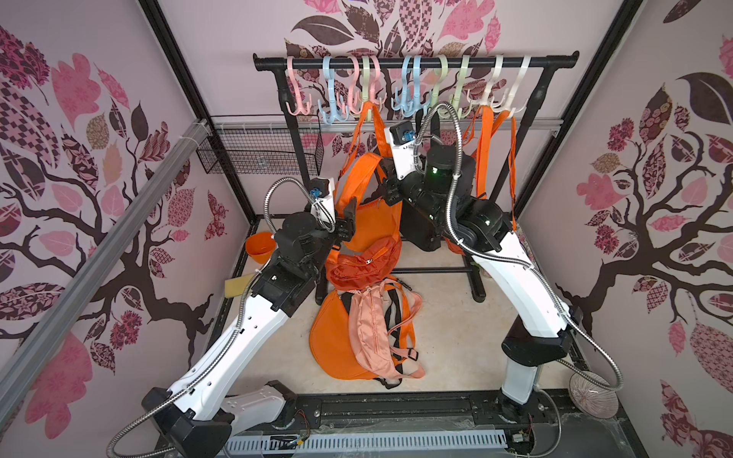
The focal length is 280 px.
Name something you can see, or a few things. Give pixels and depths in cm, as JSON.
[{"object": "black wire basket", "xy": [297, 151], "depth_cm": 71.6}]
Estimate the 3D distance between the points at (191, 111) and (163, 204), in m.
0.33
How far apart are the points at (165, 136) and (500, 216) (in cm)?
86.9
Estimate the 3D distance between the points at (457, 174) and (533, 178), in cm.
89.7
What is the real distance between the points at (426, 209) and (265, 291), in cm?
30.2
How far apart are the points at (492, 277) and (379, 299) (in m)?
0.50
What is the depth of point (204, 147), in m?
0.87
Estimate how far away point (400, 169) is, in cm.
49.0
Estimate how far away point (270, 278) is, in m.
0.47
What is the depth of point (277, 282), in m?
0.47
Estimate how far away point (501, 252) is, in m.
0.41
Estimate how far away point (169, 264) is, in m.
0.77
